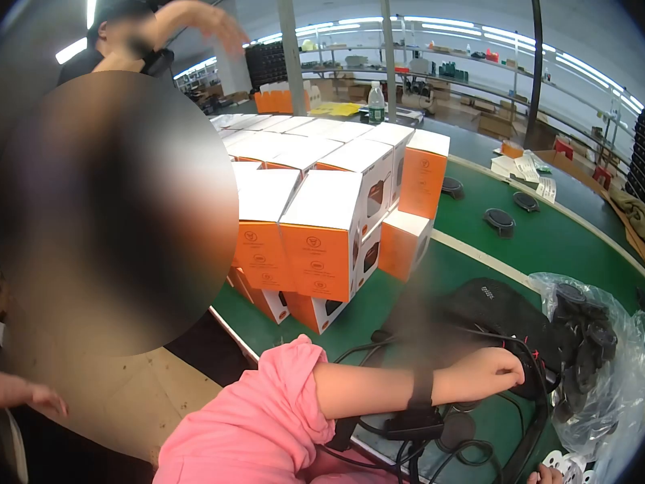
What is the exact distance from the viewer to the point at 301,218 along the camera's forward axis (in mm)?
216

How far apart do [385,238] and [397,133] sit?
6.88 inches

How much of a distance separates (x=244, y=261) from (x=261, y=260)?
0.021 meters

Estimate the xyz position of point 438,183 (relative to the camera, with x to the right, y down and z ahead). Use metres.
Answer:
(0.169, -0.085, 0.328)

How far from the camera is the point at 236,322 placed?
394 mm

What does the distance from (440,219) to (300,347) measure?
0.457 meters

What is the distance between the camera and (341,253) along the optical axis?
0.727 feet

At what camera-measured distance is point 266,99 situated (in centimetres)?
134.6

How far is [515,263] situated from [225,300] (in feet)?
1.990

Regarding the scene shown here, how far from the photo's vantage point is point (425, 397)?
0.218m

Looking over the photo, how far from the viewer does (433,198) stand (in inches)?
13.58

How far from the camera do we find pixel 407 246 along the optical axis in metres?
0.376

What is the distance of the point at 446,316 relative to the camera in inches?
12.40

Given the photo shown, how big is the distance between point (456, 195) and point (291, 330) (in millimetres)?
547

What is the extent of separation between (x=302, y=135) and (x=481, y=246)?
1.419 ft

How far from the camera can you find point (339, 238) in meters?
0.211

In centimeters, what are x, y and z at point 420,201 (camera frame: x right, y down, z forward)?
(14.7, -6.2, 35.0)

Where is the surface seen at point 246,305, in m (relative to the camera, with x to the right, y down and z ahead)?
(-0.139, 0.115, 0.428)
